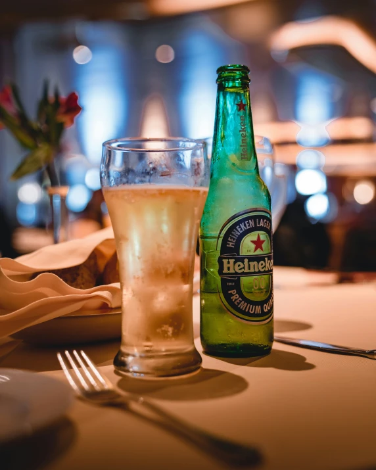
Q1. I want to know how far the bottle label seen at (x=247, y=265) is from the bread seen at (x=78, y=273).
(a) 91 millimetres (b) 343 millimetres (c) 666 millimetres (d) 177 millimetres
A1. d

Q2. How far off is the bottle label seen at (x=247, y=265) from whoever took this picture?
(a) 370 millimetres (b) 631 millimetres (c) 217 millimetres
A2. b

Q3. Estimate the distance between the camera and the bread seen at (x=78, y=273).
(a) 733 millimetres (b) 1167 millimetres (c) 1857 millimetres
A3. a

Q4. Need the closer of the glass vase seen at (x=59, y=213) and the green beer bottle seen at (x=235, y=231) to the camera.
(a) the glass vase (b) the green beer bottle
A4. b

